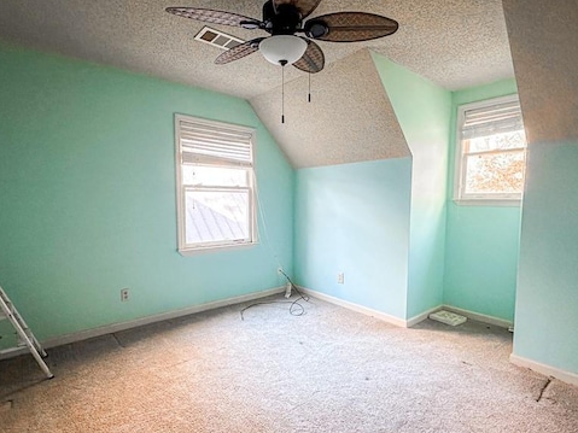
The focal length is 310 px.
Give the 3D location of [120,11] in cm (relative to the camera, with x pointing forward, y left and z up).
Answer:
(197, 107, 129)

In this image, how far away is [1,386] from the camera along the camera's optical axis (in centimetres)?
200

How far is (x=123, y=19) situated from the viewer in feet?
6.76

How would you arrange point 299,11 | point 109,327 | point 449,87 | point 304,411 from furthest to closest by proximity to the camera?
point 449,87, point 109,327, point 304,411, point 299,11

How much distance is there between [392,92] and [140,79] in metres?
2.36

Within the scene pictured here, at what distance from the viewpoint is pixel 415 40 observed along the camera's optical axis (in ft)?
7.85

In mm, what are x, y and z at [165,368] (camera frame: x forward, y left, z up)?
(2287, 941, -1159)

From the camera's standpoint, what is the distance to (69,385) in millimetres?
2038

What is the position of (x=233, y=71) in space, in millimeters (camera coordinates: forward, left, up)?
(2926, 526, 1348)

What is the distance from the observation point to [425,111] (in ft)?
10.4

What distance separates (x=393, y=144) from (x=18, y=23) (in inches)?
121

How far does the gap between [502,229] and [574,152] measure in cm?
117

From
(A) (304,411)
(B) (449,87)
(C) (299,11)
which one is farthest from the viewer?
(B) (449,87)

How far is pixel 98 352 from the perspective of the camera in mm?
2486

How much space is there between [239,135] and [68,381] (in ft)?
9.30

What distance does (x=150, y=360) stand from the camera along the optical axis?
240 centimetres

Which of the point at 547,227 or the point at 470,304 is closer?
the point at 547,227

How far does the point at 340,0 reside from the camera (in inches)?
75.5

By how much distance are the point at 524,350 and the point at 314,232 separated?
236 centimetres

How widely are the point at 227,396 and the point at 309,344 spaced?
3.14 ft

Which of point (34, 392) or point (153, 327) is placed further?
point (153, 327)

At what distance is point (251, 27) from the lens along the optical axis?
1.58m

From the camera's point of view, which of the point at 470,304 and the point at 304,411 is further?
the point at 470,304
